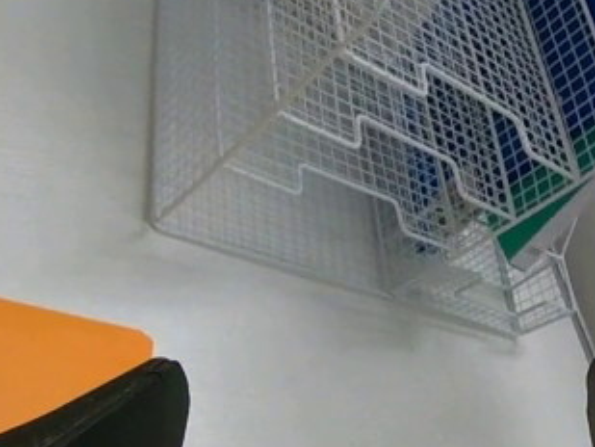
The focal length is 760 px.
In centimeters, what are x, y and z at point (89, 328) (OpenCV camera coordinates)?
(-12.3, 6.4, 46.9)

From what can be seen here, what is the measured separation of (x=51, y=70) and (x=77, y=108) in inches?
1.26

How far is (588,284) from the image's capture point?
35.33 inches

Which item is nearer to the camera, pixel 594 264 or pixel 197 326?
pixel 197 326

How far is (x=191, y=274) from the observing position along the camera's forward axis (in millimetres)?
537

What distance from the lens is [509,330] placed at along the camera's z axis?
0.734 m

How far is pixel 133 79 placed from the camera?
1.965ft

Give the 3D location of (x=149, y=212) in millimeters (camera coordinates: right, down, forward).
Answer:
(-100, -6, 543)

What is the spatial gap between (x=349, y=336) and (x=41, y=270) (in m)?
0.237

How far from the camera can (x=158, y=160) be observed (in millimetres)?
573

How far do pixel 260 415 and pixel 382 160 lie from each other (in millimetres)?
301

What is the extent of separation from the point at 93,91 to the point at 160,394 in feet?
1.529

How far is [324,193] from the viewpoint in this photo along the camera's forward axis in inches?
26.30

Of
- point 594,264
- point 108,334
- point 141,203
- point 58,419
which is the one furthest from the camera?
point 594,264

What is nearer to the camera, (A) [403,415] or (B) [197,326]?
(B) [197,326]

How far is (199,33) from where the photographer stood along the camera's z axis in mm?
653

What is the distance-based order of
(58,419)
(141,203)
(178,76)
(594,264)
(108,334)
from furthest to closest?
1. (594,264)
2. (178,76)
3. (141,203)
4. (108,334)
5. (58,419)

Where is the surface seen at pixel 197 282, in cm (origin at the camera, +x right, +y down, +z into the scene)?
(-6.8, 4.2, 53.7)

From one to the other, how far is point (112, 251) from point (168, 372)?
0.380m

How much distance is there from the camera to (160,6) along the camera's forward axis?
0.660 metres

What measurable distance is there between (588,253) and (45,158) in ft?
2.140

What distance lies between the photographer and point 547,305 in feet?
2.583

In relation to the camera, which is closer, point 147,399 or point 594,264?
point 147,399
